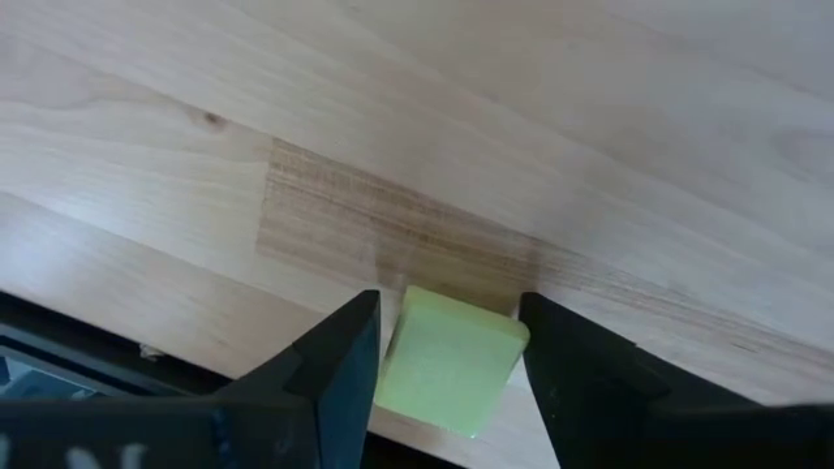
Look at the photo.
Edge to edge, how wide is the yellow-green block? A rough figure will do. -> Around 1 inch
